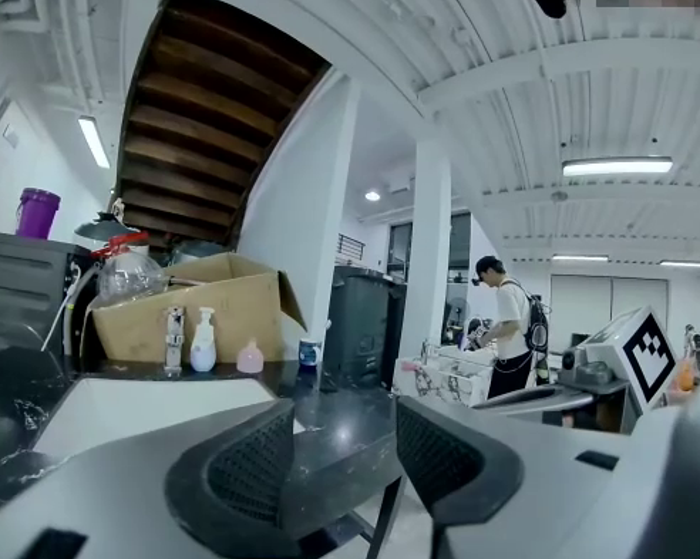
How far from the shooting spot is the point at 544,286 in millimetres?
4723

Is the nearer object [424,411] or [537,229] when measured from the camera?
[424,411]

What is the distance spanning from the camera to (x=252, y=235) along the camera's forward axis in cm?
210.1

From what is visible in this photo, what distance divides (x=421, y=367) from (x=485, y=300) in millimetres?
5095

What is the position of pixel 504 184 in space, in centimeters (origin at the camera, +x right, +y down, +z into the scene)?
(215.4, -136.1, 253.2)

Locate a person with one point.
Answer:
(505, 332)

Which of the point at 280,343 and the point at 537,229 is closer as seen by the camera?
the point at 280,343

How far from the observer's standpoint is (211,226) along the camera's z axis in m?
2.320

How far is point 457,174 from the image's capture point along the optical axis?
7.301ft

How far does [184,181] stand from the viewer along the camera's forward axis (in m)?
1.708

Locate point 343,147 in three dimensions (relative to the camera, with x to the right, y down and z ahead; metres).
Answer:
(-0.037, -0.819, 1.220)

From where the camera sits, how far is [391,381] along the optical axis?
1692mm

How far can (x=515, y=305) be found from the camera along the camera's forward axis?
121.4 cm

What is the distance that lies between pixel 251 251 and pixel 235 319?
163.4 centimetres

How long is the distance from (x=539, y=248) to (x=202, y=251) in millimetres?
5738

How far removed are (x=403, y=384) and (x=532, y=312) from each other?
109.0 centimetres

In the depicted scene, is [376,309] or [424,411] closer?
[424,411]

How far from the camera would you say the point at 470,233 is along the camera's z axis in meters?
5.079
